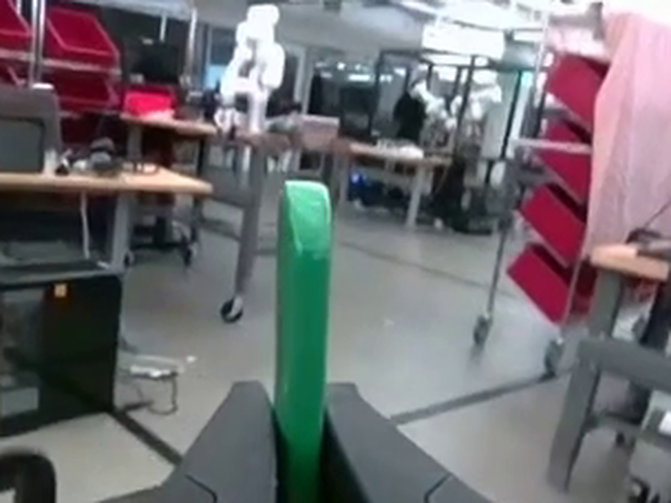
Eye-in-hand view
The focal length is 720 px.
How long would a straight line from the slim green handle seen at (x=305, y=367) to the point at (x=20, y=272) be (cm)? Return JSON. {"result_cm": 234.1}
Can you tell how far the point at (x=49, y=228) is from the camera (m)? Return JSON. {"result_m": 3.079}
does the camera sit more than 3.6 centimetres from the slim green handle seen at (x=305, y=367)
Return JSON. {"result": true}
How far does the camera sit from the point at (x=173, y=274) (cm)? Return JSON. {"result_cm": 434.6}
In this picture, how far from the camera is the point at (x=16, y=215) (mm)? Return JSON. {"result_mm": 3034}
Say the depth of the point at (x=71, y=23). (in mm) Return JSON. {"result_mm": 3913}
